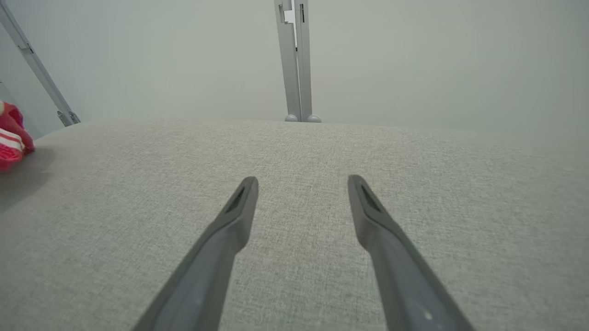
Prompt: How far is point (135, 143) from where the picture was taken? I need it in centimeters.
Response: roughly 31.3 cm

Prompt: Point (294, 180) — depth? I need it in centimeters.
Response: roughly 21.3 cm

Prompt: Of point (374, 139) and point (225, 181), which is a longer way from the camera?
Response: point (374, 139)

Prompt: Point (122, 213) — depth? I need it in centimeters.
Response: roughly 19.8 cm

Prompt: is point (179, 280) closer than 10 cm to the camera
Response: yes

